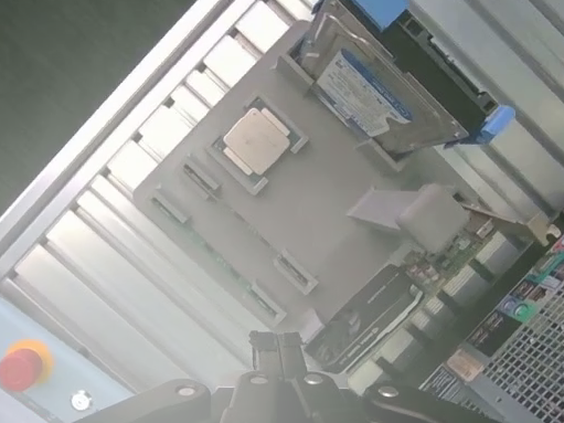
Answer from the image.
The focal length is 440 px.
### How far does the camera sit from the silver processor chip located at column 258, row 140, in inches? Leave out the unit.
13.7

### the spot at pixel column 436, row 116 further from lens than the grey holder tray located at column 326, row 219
No.

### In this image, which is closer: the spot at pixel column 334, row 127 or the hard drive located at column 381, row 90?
hard drive located at column 381, row 90

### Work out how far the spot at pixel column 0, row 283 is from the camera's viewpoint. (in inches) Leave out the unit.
13.9

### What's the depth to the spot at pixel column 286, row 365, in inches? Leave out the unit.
4.9

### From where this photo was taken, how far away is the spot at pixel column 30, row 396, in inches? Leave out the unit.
12.7

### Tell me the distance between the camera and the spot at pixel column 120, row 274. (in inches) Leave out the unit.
14.3

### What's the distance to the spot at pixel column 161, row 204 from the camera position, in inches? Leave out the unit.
13.3

